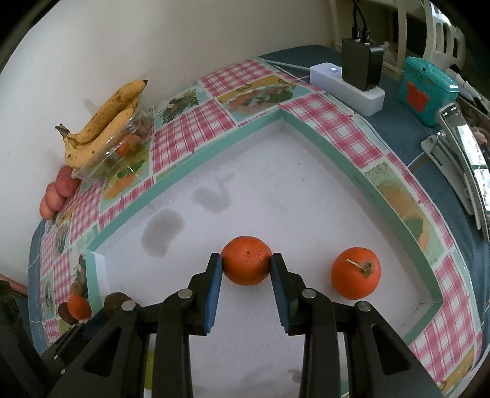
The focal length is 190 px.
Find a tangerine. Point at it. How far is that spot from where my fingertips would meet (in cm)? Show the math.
Where the fingertips would meet: pixel (245, 262), depth ~ 12.9 cm
Tangerine: pixel (246, 260), depth ~ 11.4 cm
Ahead = object depth - fingertip depth = 11.4 - 12.9 = -1.5 cm
Right of the fingertips ~ 0.1 cm
Down from the fingertips ~ -0.5 cm
Total distance = sqrt(ahead**2 + right**2 + down**2) = sqrt((-1.5)**2 + 0.1**2 + (-0.5)**2) = 1.6 cm
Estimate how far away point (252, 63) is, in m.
0.307
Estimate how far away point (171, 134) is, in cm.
25.6
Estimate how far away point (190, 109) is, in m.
0.289
